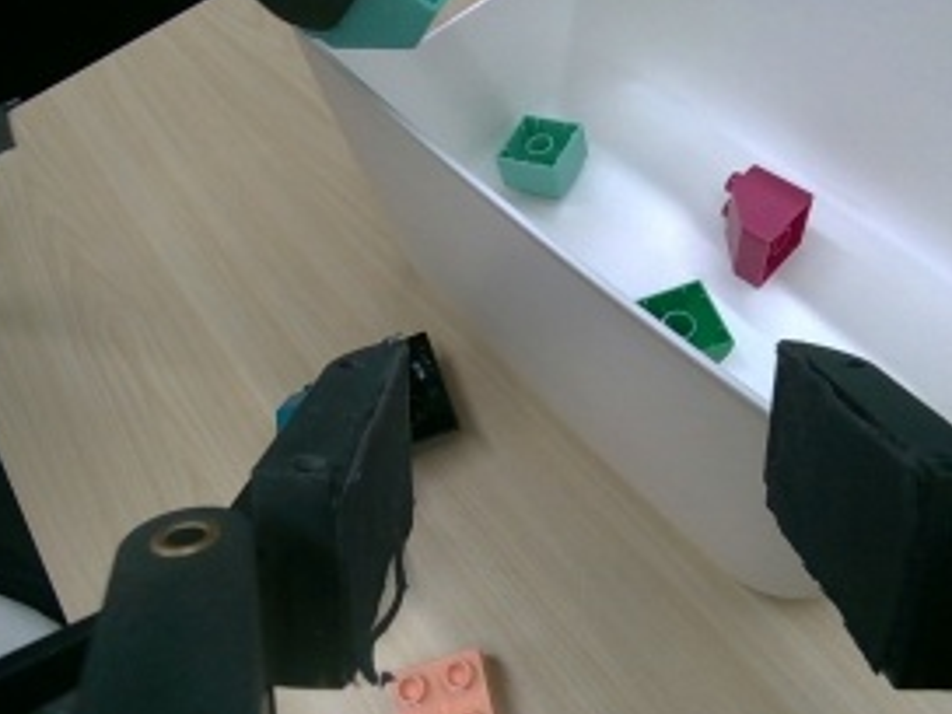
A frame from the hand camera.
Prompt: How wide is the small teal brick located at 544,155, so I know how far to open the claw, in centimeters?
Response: roughly 3.8 centimeters

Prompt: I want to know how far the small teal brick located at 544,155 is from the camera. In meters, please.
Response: roughly 0.358 meters

